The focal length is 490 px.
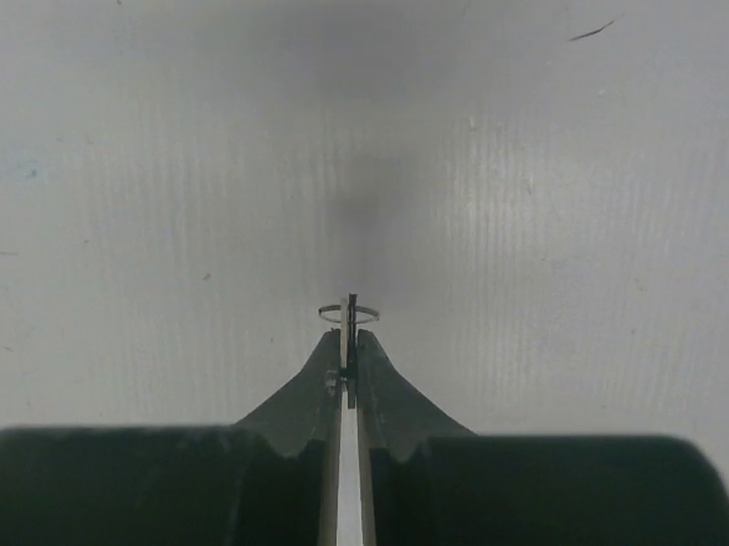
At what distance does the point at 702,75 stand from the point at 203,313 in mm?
197

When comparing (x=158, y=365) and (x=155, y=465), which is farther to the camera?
(x=158, y=365)

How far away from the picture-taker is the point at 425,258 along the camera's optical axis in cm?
18.3

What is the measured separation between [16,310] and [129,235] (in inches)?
2.53

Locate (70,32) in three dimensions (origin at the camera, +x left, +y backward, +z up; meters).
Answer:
(0.106, -0.172, 0.086)

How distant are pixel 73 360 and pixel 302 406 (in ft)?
0.540

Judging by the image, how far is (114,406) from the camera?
209 millimetres

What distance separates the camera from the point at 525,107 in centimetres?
16.8

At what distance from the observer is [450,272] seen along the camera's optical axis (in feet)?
0.603

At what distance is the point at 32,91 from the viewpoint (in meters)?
0.178

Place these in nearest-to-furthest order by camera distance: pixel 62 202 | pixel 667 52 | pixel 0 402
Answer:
pixel 667 52 < pixel 62 202 < pixel 0 402

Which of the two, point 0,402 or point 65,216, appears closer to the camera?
point 65,216

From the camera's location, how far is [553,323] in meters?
0.186

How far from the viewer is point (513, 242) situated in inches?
7.07

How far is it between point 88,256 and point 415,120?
0.139 m

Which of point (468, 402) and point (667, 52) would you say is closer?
point (667, 52)

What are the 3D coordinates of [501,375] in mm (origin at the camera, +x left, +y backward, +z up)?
(-54, -193, -41)

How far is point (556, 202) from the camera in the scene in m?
0.175

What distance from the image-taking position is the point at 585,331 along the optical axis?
7.32 inches

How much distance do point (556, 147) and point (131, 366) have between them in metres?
0.190

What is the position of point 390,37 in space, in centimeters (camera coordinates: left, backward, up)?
(-0.9, -16.6, 8.0)

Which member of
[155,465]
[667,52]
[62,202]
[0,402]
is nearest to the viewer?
[155,465]

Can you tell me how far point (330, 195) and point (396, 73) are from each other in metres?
0.048
